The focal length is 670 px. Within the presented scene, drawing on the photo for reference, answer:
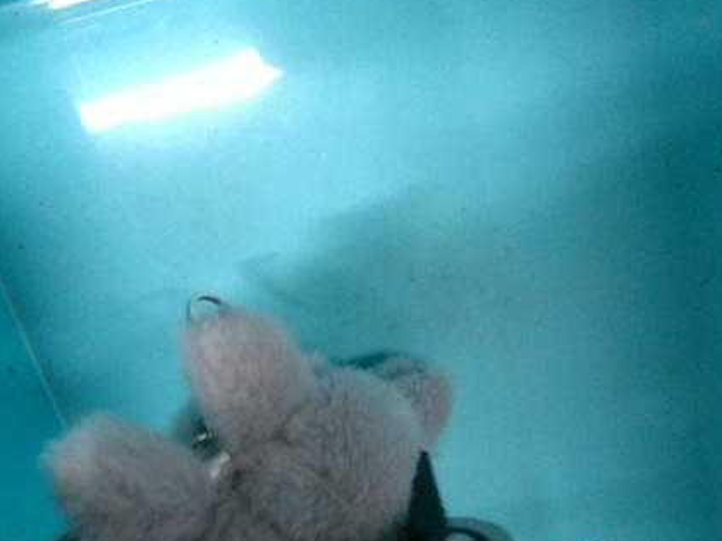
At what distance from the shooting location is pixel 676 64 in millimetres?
162

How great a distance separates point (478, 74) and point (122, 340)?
12.4 centimetres

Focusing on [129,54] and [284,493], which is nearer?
[284,493]

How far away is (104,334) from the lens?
192 millimetres

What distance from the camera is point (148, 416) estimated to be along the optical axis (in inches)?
7.92

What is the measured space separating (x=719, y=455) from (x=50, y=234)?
0.664ft

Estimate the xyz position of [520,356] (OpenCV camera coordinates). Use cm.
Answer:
(4.5, 2.4, 19.0)

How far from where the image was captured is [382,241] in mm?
179

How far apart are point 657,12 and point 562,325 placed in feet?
0.271

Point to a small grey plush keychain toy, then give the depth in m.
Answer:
(269, 474), 0.130 m

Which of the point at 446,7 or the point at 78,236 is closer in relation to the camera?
the point at 446,7

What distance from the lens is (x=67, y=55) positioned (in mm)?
164

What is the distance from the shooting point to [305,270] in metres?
0.183

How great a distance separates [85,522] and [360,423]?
0.181ft

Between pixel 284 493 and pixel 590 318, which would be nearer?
pixel 284 493

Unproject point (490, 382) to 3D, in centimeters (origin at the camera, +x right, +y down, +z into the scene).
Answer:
(3.7, 3.2, 19.3)

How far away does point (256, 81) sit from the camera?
16.6 cm

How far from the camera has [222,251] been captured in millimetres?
182
